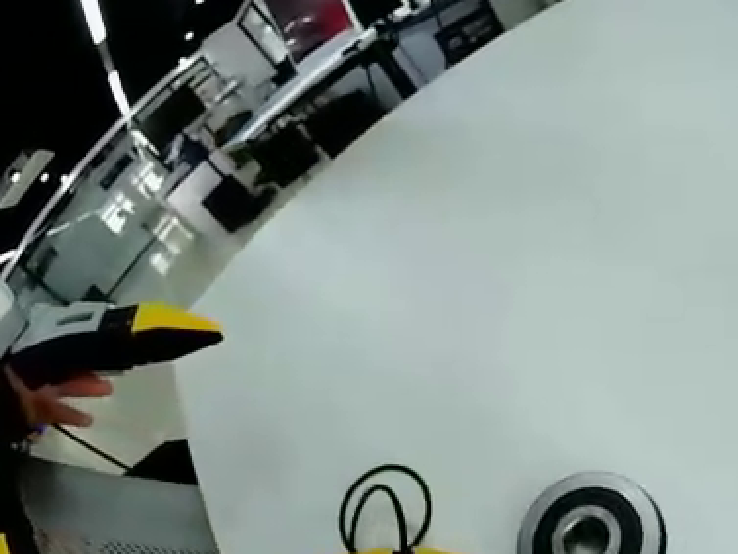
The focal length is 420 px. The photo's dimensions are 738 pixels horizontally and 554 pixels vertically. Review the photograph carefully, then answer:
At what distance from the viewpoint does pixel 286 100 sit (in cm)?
54.4

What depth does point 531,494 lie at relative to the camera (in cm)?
11.6

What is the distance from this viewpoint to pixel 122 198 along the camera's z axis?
15.120 ft

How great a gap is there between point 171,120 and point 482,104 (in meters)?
3.611

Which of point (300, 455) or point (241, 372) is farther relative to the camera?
point (241, 372)

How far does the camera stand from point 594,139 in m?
0.239

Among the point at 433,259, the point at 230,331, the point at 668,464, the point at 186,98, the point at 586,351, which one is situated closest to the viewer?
the point at 668,464

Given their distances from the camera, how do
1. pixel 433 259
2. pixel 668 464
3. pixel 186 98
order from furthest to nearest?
pixel 186 98
pixel 433 259
pixel 668 464

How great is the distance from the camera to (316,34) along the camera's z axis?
64.6cm

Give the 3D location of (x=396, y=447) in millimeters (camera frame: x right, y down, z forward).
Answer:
(11, 72, 165)

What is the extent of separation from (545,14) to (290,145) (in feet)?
10.360

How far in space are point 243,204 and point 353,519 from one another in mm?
3843

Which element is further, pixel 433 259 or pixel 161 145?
pixel 161 145

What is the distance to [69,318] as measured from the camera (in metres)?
0.187

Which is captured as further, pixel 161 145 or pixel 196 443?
pixel 161 145

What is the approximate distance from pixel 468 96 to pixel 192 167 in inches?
148.42

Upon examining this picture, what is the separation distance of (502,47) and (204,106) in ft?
11.330

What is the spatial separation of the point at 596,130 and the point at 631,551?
263 millimetres

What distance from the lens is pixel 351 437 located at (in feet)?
0.601

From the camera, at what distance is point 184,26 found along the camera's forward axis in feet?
13.476

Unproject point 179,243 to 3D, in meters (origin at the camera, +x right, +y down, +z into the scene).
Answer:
(-2.267, -0.463, 4.606)

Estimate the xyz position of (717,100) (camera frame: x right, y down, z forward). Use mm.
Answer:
(235, -139, 195)

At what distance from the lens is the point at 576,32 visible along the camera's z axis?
1.447 feet
